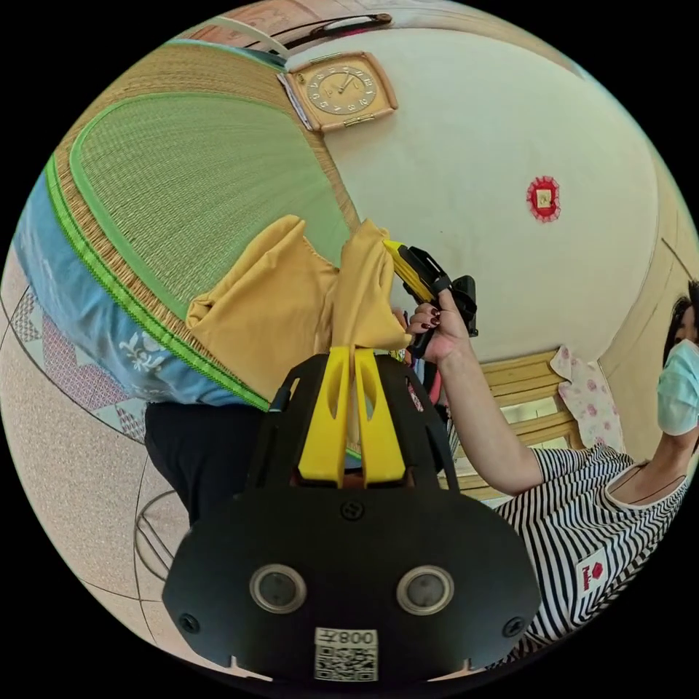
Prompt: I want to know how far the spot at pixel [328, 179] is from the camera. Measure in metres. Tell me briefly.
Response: 0.645m, roughly.

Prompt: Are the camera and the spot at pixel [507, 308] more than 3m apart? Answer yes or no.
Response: no

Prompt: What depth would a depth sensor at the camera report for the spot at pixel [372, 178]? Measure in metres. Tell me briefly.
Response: Approximately 0.807m.

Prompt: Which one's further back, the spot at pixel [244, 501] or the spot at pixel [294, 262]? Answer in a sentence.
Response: The spot at pixel [294, 262] is farther.

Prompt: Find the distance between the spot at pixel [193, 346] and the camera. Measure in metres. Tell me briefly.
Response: 0.181m or so.

